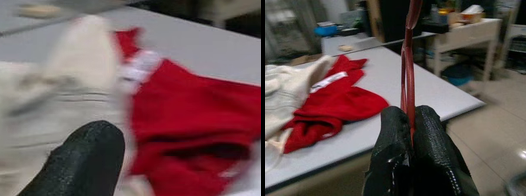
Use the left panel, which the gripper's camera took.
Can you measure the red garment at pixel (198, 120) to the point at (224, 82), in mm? Just about 113 mm.
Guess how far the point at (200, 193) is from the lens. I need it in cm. That's 28.1 cm.
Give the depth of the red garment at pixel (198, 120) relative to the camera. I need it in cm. I'd say 34.6 cm.
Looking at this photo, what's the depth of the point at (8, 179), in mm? Around 297 mm.
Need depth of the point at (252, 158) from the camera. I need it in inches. 12.4 in.
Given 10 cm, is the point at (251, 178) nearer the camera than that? no
